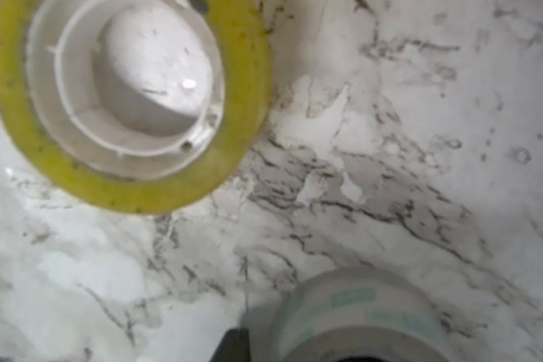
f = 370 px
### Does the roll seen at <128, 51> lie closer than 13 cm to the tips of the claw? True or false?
True

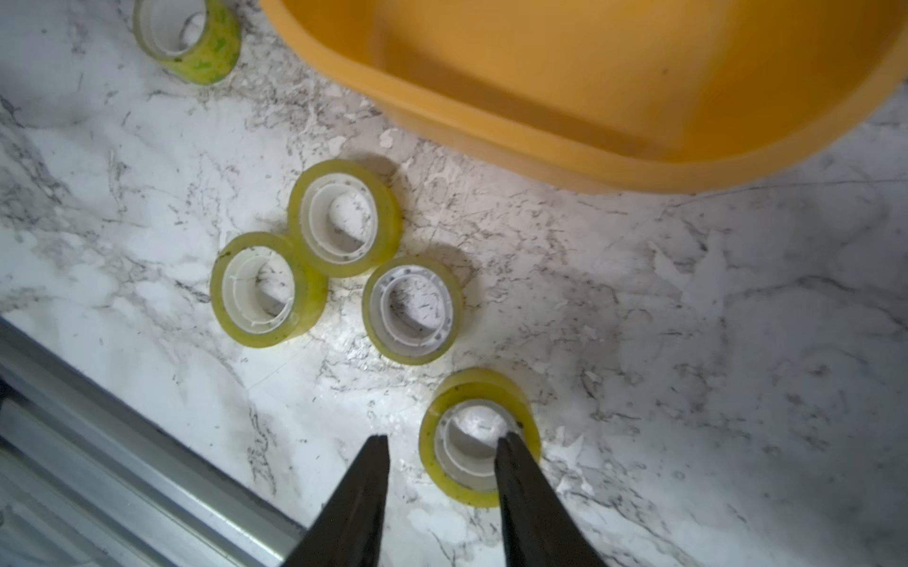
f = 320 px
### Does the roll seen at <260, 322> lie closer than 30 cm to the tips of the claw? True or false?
True

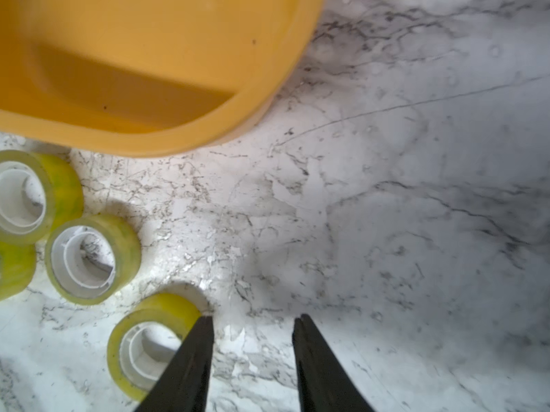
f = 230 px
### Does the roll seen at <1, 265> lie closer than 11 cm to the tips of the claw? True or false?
False

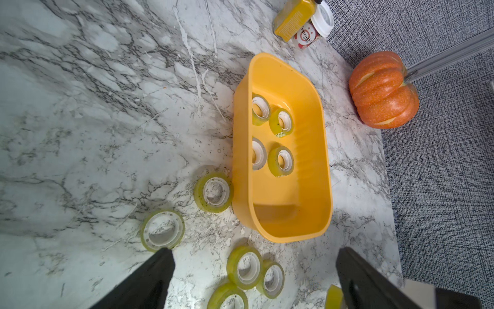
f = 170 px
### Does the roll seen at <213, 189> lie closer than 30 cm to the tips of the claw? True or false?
True

